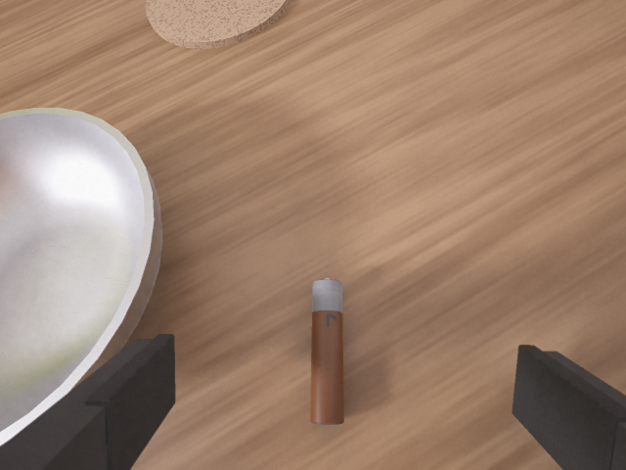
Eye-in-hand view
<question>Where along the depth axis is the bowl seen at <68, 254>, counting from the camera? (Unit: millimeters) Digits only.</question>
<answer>143</answer>
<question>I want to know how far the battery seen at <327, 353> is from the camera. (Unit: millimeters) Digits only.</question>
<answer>110</answer>
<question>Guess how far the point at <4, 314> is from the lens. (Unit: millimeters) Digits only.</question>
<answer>135</answer>
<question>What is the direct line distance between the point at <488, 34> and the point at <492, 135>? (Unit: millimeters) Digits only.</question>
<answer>60</answer>
